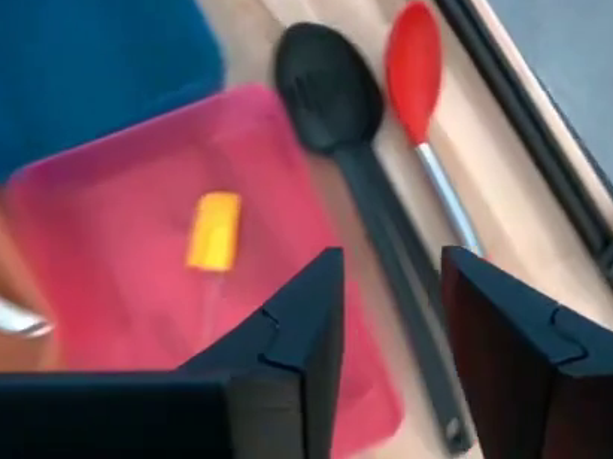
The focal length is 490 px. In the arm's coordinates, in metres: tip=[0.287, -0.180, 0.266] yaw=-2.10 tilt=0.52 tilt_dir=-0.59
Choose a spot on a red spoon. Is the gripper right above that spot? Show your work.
Red spoon: pixel (413, 60)
Where the gripper would land: (356, 267)
Gap right in the picture ≈ 0.044 m
Gap up in the picture ≈ 0.161 m
Picture right, in the arm's axes = (cos(yaw), sin(yaw)) = (cos(-2.10), sin(-2.10)) = (-0.505, -0.863)
Picture up, in the arm's axes = (-sin(yaw), cos(yaw)) = (0.863, -0.505)
Move = gap right * picture right + gap up * picture up = 0.044 * (-0.505, -0.863) + 0.161 * (0.863, -0.505) = (0.117, -0.119) m
Target = tip + move = (0.287, -0.180) + (0.117, -0.119) = (0.404, -0.299) m
Length of the move = sqrt(0.117^2 + (-0.119)^2) = 0.167 m
Lined up (within 0.02 m)? 0.167 >= 0.02, so no
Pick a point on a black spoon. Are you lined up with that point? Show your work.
Black spoon: pixel (330, 96)
Where the gripper would land: (356, 267)
Gap right in the picture ≈ -0.021 m
Gap up in the picture ≈ 0.135 m
Picture right, in the arm's axes = (cos(yaw), sin(yaw)) = (cos(-2.10), sin(-2.10)) = (-0.505, -0.863)
Picture up, in the arm's axes = (-sin(yaw), cos(yaw)) = (0.863, -0.505)
Move = gap right * picture right + gap up * picture up = -0.021 * (-0.505, -0.863) + 0.135 * (0.863, -0.505) = (0.127, -0.050) m
Target = tip + move = (0.287, -0.180) + (0.127, -0.050) = (0.414, -0.230) m
Length of the move = sqrt(0.127^2 + (-0.050)^2) = 0.136 m
Lined up (within 0.02 m)? 0.136 >= 0.02, so no
